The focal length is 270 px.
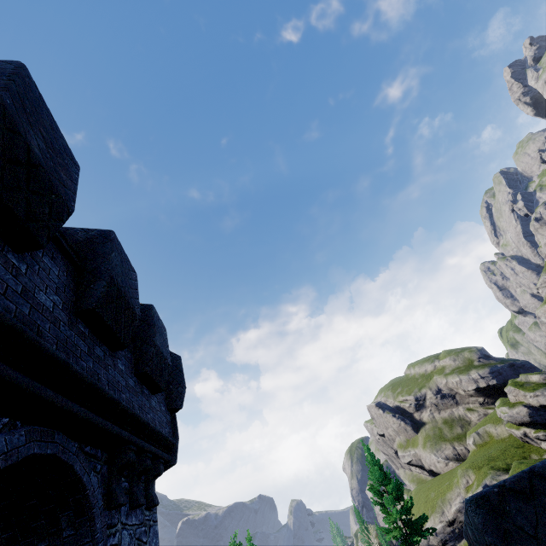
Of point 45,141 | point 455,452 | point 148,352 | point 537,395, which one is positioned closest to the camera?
point 45,141

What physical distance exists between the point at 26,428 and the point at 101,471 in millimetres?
2112

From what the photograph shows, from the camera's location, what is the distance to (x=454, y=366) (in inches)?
2825

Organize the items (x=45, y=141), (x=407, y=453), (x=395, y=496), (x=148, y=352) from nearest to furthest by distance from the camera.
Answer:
(x=45, y=141), (x=148, y=352), (x=395, y=496), (x=407, y=453)

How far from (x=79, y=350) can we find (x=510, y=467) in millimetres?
63367

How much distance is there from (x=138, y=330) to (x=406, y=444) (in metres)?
88.1

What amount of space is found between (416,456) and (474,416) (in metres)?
17.3

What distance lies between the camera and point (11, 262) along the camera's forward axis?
291cm

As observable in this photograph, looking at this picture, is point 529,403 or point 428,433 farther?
point 428,433

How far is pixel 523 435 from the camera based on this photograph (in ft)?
139

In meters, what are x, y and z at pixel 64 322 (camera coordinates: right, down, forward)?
(-2.78, 0.67, 3.64)

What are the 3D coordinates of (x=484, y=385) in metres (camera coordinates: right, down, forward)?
(48.10, 25.56, 62.19)

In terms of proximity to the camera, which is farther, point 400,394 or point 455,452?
point 400,394

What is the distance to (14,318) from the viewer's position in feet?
8.70

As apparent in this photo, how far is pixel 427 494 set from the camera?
51.8m

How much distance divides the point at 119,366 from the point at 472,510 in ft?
19.2

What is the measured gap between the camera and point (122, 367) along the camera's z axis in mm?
5301

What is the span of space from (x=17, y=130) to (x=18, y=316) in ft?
6.15

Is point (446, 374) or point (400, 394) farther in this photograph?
point (400, 394)

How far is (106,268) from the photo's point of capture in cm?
451

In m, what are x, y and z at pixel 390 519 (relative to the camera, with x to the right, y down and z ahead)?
(11.04, 23.24, 25.69)

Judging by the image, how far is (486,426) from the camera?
53844 mm

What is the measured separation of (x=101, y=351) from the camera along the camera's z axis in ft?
14.9
